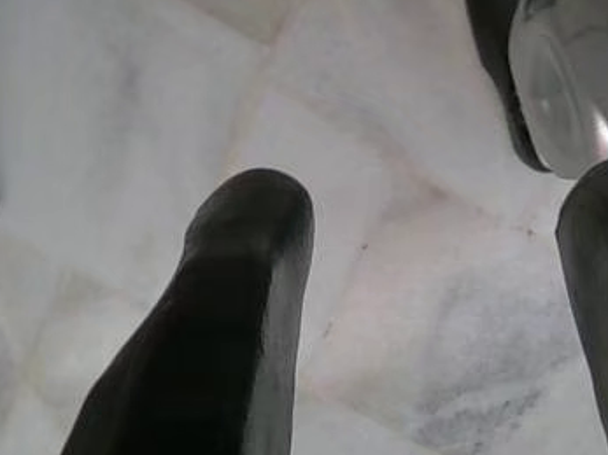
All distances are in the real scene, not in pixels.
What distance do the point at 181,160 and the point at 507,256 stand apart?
297mm

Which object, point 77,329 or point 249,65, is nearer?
point 249,65

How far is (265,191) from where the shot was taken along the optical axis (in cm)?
9.5

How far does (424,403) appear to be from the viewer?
0.663 m

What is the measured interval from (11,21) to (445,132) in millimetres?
375

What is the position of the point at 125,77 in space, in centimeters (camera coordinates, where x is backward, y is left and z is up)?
(-60.5, 15.0, 12.7)

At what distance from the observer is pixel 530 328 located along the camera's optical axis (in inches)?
24.42

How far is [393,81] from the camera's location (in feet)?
1.868

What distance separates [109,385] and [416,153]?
53.8cm

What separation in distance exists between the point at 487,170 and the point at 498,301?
12.2cm

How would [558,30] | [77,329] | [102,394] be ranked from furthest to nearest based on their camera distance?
1. [77,329]
2. [558,30]
3. [102,394]

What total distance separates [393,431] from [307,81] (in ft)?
1.123

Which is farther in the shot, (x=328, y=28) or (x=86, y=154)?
(x=86, y=154)

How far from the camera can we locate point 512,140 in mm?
569

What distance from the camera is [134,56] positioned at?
59.8 centimetres

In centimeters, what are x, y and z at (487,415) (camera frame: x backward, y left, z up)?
(-65.7, -17.4, -17.8)

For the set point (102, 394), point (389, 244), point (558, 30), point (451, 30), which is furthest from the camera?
point (389, 244)

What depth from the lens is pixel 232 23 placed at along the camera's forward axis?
22.64 inches

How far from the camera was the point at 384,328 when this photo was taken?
2.113 feet

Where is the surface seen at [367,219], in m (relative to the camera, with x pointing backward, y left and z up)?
(-0.613, -0.056, 0.007)

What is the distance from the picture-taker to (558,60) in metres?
0.235

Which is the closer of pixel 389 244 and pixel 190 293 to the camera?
pixel 190 293

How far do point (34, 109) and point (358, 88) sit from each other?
0.282 metres
